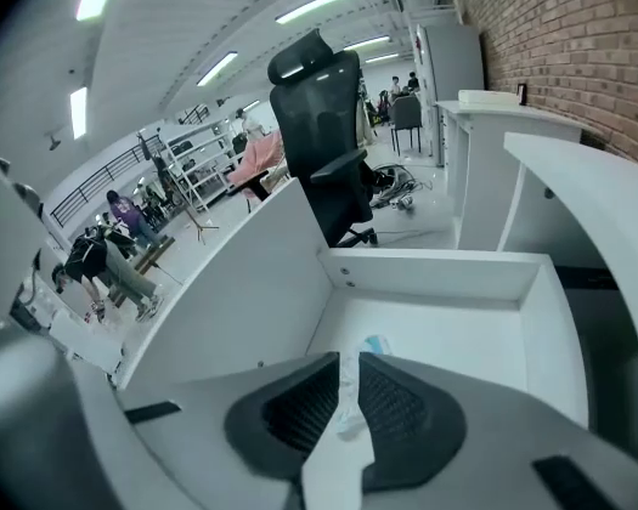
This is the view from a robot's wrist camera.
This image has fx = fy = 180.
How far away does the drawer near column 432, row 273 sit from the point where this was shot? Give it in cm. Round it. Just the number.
20
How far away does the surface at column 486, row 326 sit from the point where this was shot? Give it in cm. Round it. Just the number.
16
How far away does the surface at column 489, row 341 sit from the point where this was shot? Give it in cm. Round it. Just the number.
15
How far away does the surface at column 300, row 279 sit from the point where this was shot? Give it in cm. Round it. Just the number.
24
